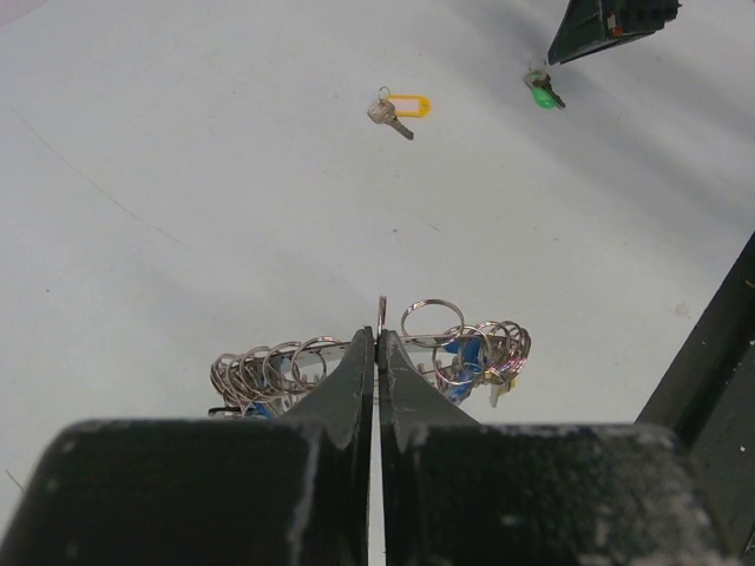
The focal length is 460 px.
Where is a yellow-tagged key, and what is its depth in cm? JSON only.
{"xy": [409, 105], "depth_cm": 45.8}
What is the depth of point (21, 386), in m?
0.346
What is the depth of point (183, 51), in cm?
47.4
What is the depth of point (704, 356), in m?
0.391
